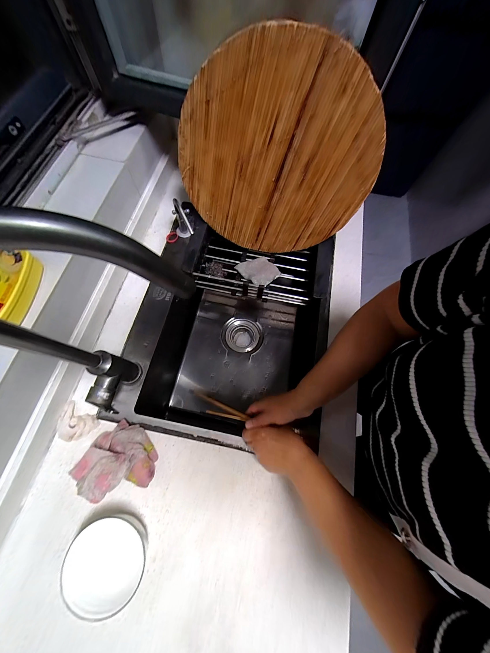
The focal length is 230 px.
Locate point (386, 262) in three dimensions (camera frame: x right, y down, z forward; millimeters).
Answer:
(881, -402, 1429)

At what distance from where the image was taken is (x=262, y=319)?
2.980ft

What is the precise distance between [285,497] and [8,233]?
1.659ft

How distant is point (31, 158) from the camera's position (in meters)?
0.46

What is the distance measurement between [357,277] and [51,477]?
0.79 metres

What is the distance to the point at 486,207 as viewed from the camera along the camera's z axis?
3.506 ft

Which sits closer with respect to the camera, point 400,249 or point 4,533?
point 4,533

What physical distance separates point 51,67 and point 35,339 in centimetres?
64.8

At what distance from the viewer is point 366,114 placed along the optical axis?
389 mm

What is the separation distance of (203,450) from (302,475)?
0.20 metres

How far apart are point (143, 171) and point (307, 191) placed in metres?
0.42

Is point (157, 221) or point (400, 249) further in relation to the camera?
point (400, 249)

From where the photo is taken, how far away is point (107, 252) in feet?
0.51

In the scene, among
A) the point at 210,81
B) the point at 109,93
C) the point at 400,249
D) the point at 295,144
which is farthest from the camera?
the point at 400,249

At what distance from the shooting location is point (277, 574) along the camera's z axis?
0.38 metres

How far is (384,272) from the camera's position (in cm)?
142.1

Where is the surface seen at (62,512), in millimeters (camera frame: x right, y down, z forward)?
(-326, 332, 410)

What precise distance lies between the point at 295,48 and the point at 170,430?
0.66 metres

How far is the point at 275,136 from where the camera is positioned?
1.446 feet

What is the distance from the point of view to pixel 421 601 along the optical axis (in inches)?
8.75

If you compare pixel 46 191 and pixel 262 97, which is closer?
pixel 262 97

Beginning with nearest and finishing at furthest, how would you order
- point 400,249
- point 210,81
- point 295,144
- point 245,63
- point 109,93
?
point 245,63, point 210,81, point 295,144, point 109,93, point 400,249

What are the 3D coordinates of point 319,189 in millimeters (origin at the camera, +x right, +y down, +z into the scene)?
(167, -308, 516)
